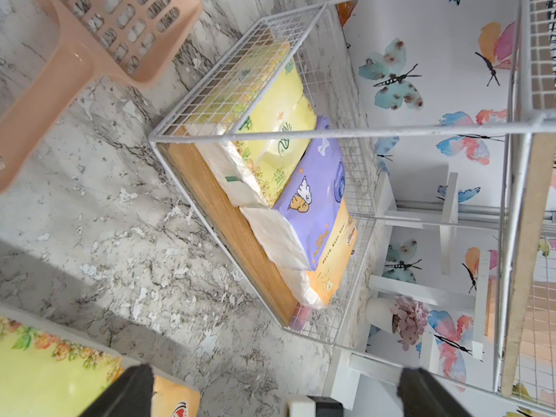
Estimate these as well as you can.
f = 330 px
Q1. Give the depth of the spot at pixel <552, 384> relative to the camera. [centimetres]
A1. about 61.3 centimetres

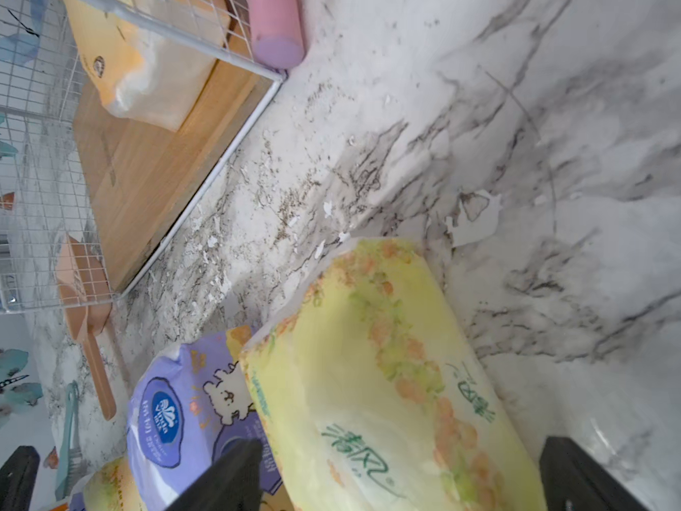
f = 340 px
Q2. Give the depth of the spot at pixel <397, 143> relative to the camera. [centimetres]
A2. about 15.5 centimetres

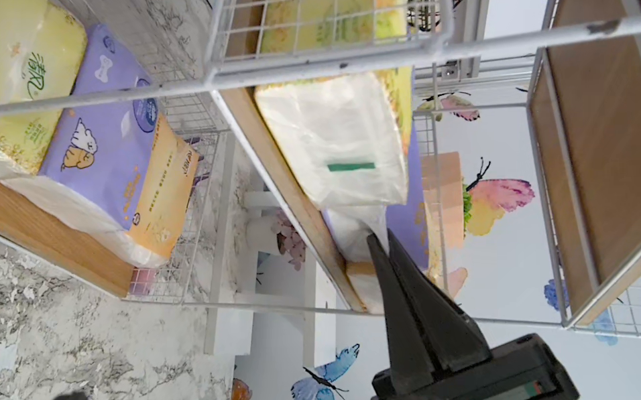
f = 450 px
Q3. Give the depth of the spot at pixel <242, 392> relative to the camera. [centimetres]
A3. about 81.5 centimetres

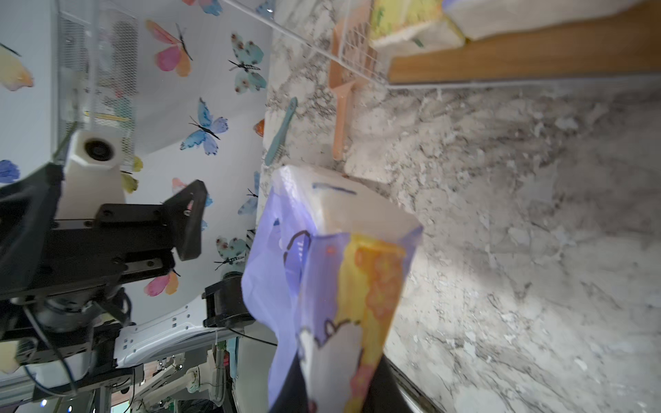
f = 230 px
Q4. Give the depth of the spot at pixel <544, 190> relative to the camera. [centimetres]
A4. about 17.5 centimetres

